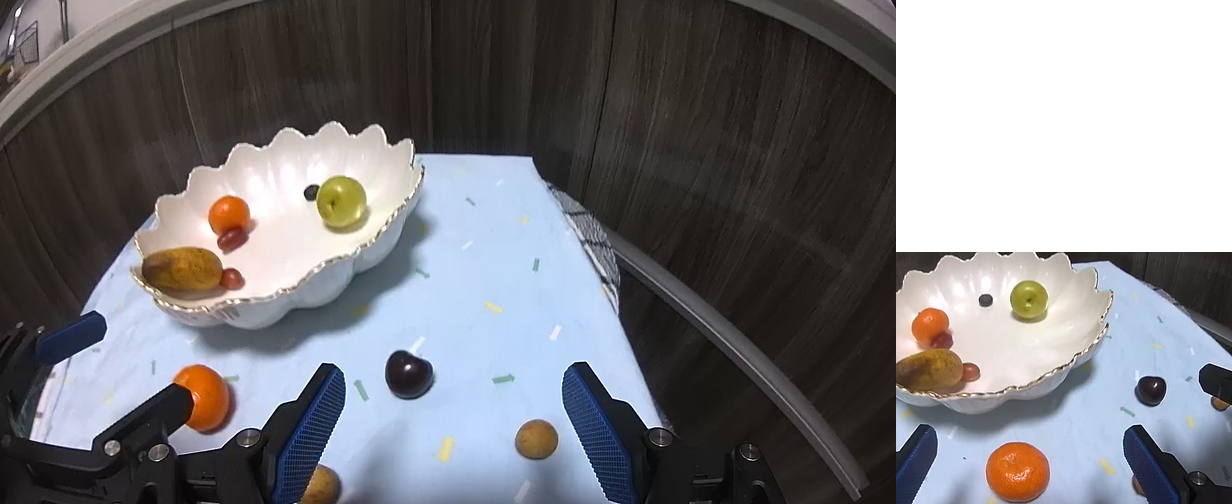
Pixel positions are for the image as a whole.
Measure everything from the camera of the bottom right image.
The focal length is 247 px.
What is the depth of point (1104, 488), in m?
0.164
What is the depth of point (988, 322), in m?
0.320
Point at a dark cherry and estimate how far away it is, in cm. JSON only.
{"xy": [1151, 390], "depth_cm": 20.7}
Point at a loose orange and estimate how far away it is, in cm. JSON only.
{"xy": [1017, 471], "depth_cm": 15.1}
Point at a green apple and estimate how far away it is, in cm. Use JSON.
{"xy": [1029, 299], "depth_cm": 29.1}
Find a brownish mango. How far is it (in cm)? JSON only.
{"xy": [927, 369], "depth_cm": 18.3}
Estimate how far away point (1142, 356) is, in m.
0.265
